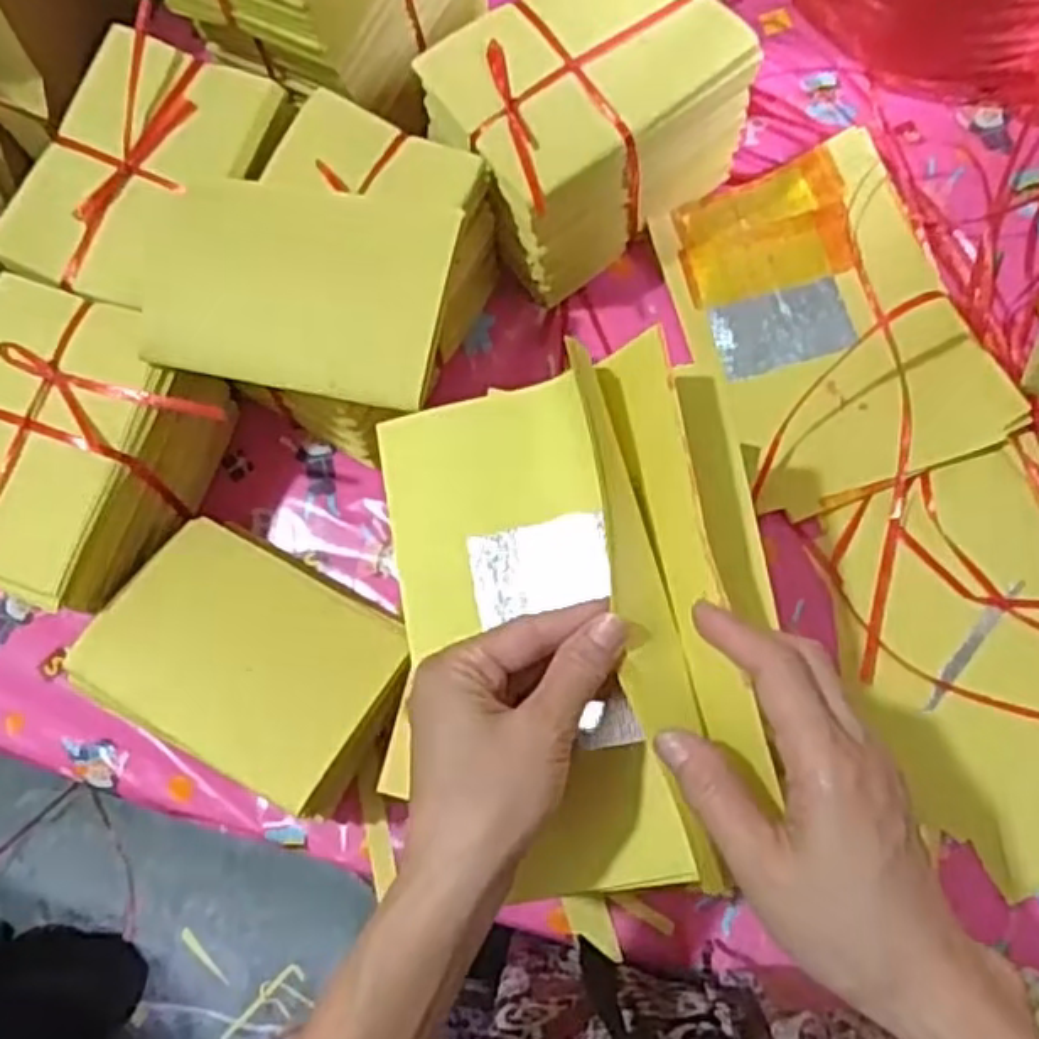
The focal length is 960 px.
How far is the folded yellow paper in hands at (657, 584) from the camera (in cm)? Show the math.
Edges: (572, 338), (653, 890)
Physical size ≈ 24.0 cm
Size in the image = √((653 - 572)² + (890 - 338)²) = 558 px
Depth = focal length × physical size / size in the image = 960 × 24.0 / 558 = 41.3 cm
